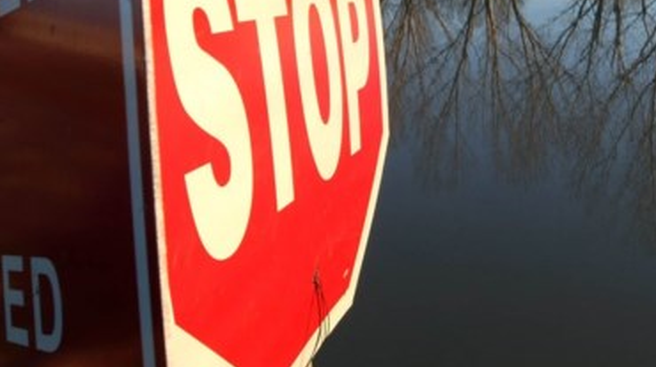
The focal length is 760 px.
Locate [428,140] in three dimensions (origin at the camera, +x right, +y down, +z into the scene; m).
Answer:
(0.84, -0.36, 6.39)

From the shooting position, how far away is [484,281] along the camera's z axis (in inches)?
153

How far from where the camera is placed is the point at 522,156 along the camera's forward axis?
5756 millimetres

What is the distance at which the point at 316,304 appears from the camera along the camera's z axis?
0.98m

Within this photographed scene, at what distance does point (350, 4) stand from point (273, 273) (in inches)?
17.1

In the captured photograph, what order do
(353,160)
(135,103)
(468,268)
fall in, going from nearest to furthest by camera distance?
1. (135,103)
2. (353,160)
3. (468,268)

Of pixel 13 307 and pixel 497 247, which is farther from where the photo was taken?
pixel 497 247

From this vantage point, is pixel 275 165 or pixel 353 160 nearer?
pixel 275 165

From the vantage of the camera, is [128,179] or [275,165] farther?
[275,165]

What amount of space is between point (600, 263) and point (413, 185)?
178cm

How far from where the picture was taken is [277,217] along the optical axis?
2.86 ft

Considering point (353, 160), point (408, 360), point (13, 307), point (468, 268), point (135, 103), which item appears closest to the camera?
point (135, 103)

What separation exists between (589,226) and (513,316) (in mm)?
1185

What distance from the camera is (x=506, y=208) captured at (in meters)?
4.81

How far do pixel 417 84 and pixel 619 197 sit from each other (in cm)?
373

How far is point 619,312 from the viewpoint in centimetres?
341

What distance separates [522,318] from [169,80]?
3.06 metres

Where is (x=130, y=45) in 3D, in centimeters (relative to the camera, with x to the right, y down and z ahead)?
(-15, -11, 64)

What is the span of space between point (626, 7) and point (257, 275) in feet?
41.5

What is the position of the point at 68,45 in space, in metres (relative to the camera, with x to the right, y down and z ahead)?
(-0.23, -0.12, 0.72)

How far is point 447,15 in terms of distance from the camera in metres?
12.3

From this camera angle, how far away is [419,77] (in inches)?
333

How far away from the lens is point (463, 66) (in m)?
8.76
